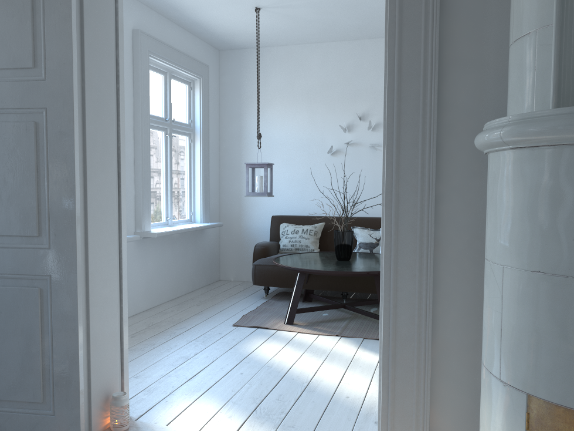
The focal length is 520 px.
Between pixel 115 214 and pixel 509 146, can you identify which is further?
pixel 115 214

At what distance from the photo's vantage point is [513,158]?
137cm

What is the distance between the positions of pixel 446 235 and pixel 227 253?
15.7ft

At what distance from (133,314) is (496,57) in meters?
3.84

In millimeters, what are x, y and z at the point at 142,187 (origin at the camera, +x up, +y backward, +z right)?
(254, -4644, -1296)

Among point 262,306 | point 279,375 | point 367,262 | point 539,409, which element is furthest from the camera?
point 262,306

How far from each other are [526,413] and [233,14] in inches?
180

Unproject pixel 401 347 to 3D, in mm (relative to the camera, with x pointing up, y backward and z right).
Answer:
(-477, -1882, 417)

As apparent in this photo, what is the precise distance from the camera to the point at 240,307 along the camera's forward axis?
4980 mm

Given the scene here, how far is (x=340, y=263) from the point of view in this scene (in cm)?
450

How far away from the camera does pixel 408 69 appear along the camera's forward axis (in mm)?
1828

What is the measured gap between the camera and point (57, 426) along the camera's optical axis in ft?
7.48

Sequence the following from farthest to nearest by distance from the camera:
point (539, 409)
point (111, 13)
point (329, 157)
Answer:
point (329, 157)
point (111, 13)
point (539, 409)

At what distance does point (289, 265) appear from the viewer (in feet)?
14.5

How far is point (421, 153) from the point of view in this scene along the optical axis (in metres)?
1.83

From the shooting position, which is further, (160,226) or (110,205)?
(160,226)

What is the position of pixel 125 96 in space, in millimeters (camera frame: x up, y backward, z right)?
(1031, -4497, -1394)

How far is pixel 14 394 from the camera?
2.30 metres

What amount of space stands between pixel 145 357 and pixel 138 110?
2208 millimetres

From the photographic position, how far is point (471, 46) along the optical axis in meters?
1.82

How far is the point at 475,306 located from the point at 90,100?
5.92 feet

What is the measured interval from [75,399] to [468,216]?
1.81 metres

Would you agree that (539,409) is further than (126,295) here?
No
